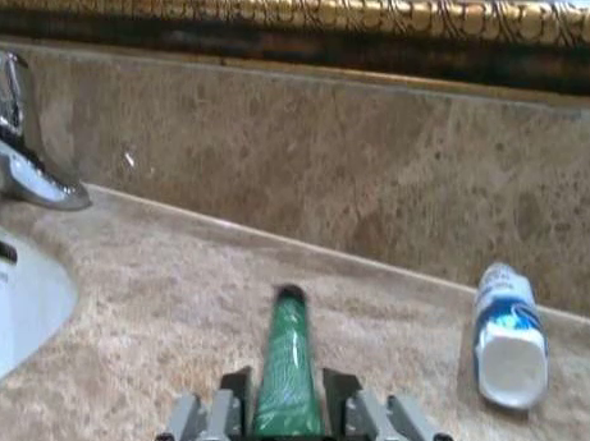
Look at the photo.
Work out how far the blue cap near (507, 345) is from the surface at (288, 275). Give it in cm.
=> 17.6 centimeters
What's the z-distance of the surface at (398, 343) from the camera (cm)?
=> 28.2 centimeters
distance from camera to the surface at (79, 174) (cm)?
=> 51.2 centimeters
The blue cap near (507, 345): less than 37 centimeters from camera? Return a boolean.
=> True
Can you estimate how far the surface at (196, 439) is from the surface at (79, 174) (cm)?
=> 45.8 centimeters
